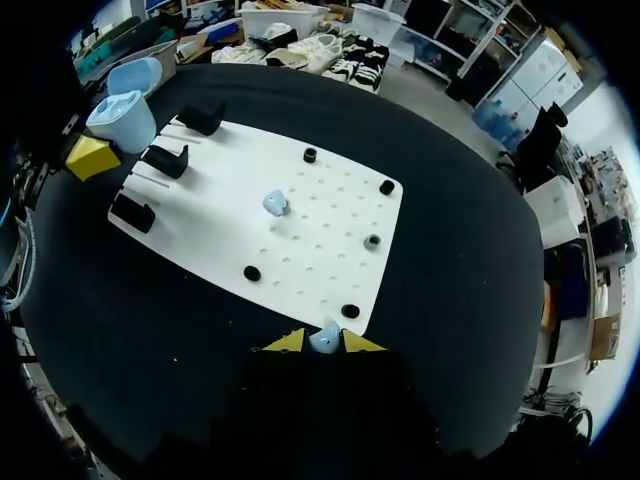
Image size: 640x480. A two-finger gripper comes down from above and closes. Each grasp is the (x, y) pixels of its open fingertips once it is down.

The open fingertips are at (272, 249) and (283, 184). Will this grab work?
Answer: Yes

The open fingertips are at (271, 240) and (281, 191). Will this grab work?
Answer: Yes

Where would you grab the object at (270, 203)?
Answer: [[253, 211], [297, 217]]

